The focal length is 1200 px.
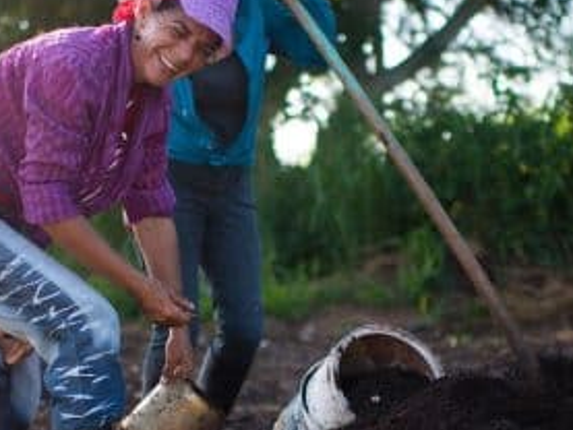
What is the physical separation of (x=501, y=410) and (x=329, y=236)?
493cm

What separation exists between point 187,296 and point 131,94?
0.81 meters

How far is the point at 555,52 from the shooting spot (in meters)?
8.21

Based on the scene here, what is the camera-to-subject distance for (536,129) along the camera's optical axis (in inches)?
290

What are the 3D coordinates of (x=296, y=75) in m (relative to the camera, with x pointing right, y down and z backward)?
(0.07, -0.90, -7.84)

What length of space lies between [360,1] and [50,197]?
531 centimetres

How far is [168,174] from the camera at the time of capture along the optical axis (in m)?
3.49

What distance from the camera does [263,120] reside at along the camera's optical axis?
26.2 ft

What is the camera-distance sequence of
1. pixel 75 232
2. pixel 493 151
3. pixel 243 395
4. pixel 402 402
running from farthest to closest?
1. pixel 493 151
2. pixel 243 395
3. pixel 402 402
4. pixel 75 232

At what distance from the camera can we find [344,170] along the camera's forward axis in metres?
7.84

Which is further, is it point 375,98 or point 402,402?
point 375,98

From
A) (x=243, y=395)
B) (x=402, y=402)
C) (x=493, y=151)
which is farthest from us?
(x=493, y=151)

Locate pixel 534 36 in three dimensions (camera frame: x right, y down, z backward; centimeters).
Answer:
(168, -121, -827)

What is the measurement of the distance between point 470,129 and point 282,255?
146 centimetres

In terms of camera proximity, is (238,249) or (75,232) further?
(238,249)

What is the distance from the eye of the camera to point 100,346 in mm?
2725

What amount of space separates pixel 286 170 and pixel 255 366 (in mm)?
2795

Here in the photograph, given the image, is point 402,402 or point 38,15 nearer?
point 402,402

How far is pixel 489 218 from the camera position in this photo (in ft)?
23.4

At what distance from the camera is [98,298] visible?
9.03 feet

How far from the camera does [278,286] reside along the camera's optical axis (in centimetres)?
686

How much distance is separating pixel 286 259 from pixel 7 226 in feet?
16.7

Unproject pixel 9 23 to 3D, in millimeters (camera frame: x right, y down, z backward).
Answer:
(-1787, -1226, -7810)
